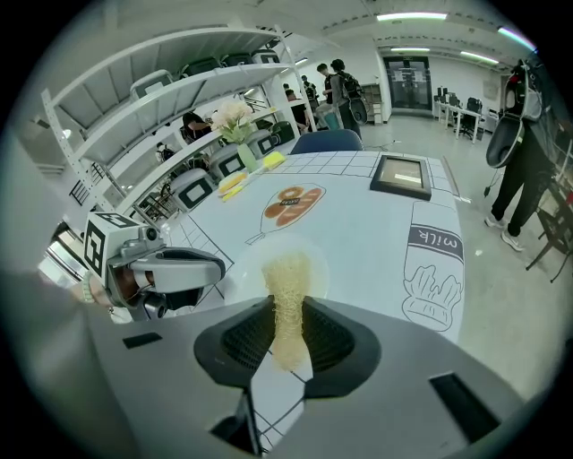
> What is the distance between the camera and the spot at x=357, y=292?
Around 13.6 centimeters.
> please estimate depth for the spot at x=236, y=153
Somewhere near 100.6 centimeters.
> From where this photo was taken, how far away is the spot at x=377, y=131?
That's 259.5 centimeters.
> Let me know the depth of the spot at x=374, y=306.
Estimated at 11.9 centimeters.
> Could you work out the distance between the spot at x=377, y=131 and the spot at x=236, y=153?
approx 361.5 centimeters
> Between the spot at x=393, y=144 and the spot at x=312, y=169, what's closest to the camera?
The spot at x=312, y=169 is closest.
